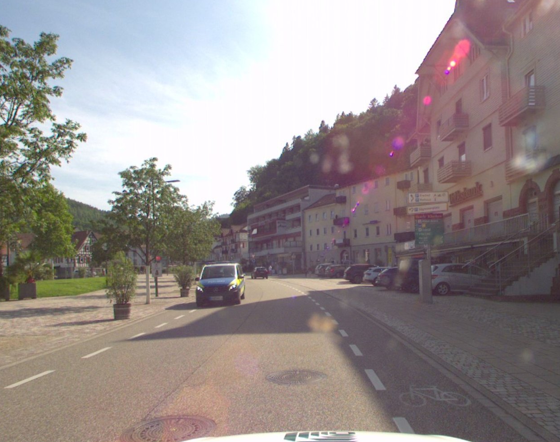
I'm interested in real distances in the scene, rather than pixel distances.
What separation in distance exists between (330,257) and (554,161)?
58.5 m

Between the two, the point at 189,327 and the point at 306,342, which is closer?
the point at 306,342

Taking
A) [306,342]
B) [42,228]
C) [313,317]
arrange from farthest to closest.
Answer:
[313,317], [42,228], [306,342]

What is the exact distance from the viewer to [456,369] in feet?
19.7

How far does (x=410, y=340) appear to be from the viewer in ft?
28.3

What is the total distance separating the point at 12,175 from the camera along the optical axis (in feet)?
40.0

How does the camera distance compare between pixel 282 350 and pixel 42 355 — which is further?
pixel 42 355

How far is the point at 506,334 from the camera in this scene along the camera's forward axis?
345 inches

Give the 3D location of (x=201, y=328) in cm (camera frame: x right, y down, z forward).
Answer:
(-204, 286, 1159)

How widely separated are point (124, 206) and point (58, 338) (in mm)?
10357

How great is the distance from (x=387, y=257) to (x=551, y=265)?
163 feet

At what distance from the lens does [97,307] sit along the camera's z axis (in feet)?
66.5

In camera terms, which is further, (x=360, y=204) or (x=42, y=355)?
(x=360, y=204)

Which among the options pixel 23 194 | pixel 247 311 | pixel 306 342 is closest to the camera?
pixel 306 342

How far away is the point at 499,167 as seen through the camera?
26613 mm

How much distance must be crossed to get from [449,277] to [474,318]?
926cm

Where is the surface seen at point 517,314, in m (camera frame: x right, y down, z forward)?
(6.79, 2.63, 11.71)

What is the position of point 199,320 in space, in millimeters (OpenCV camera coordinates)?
(-2468, 3106, 13719)

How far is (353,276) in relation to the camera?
3721cm

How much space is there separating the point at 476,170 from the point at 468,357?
2572 cm

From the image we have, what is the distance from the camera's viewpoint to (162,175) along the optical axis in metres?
22.1

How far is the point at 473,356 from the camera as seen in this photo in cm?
685

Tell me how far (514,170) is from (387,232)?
42.7 m
